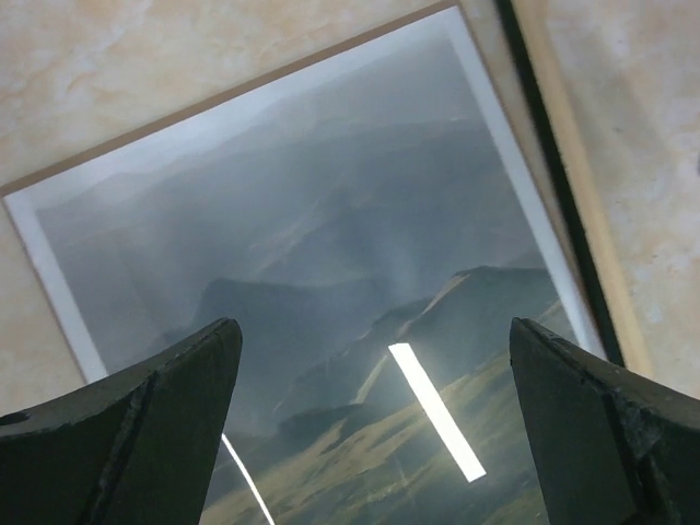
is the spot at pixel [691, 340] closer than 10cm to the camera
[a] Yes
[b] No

b

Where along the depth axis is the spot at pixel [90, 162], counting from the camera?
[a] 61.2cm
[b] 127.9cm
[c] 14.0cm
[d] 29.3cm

d

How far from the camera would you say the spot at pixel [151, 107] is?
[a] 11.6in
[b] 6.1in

a

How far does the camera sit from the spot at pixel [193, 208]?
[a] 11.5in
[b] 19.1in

a

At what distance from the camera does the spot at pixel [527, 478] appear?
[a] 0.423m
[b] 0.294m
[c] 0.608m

b

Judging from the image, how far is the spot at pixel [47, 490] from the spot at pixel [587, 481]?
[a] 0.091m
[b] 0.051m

a

